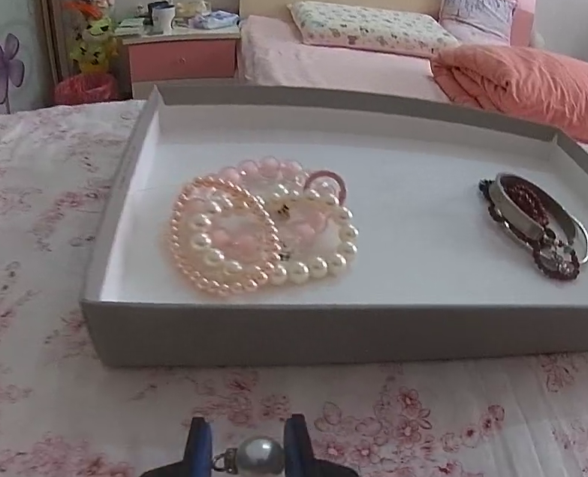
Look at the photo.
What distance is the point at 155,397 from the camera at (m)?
About 0.153 m.

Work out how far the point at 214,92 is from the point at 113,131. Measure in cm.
About 8.2 cm.

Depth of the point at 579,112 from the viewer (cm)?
About 107.2 cm.

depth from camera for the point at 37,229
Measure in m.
About 0.223 m.

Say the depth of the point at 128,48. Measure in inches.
About 67.4 in.

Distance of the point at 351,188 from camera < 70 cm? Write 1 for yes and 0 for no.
1

